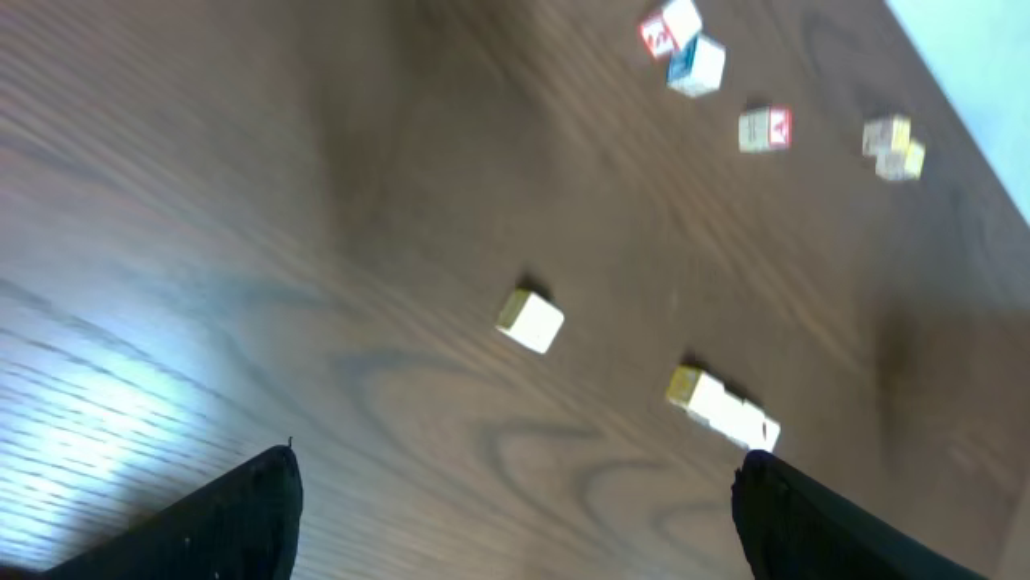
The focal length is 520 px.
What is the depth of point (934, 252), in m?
0.625
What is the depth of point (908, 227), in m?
0.595
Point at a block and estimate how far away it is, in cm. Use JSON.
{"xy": [531, 319], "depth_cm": 34.9}
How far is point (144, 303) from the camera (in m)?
0.275
